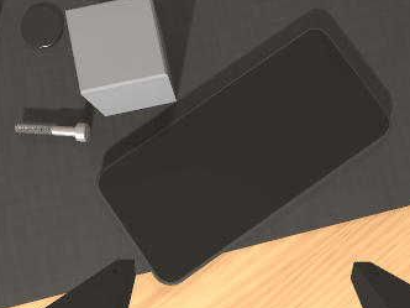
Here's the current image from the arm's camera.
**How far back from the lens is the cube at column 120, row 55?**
0.167 m

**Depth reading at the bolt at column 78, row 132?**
0.192 m

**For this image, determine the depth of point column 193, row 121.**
0.193 m

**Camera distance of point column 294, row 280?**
0.189 m

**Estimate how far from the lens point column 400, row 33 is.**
0.207 m

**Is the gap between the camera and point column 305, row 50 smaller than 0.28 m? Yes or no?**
Yes

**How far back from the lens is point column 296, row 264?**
0.191 m

